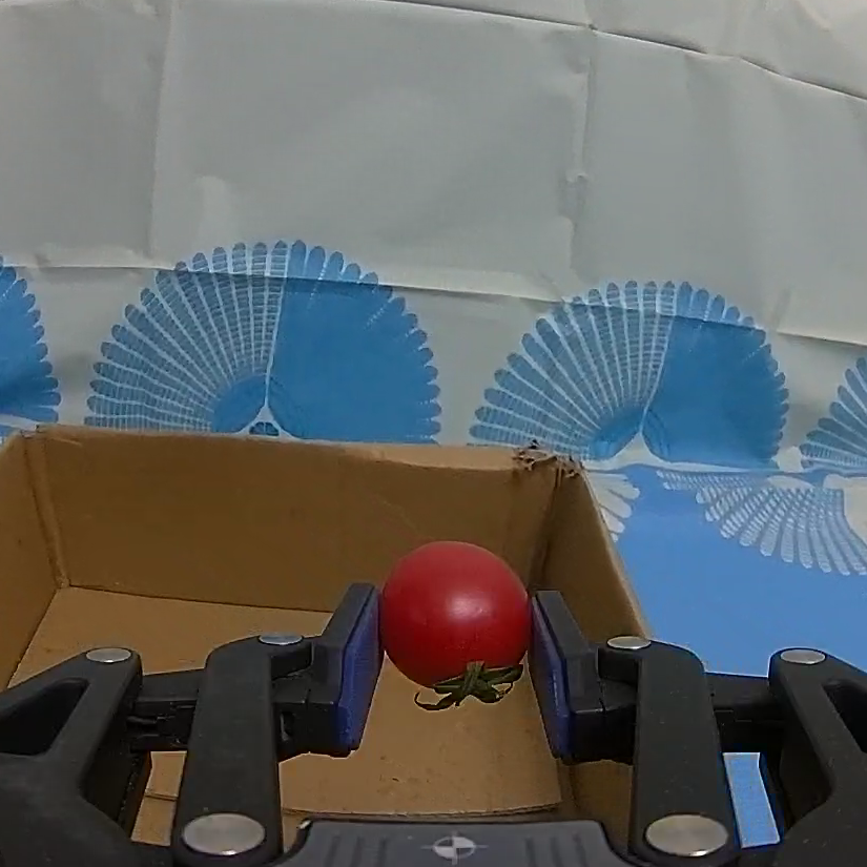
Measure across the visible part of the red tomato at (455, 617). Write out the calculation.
Actual size ~ 3.1 cm
Endpoints: (455, 542), (455, 703)
Size in the image = 703 - 542 = 161 px
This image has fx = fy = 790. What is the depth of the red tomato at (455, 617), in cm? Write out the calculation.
Distance = focal length * actual size / size in the image = 790 * 3.1 / 161 = 15.2 cm
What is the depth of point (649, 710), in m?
0.084
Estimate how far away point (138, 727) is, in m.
0.089
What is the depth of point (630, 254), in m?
0.596
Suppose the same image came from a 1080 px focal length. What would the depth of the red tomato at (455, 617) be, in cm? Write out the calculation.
Distance = focal length * actual size / size in the image = 1080 * 3.1 / 161 = 20.8 cm
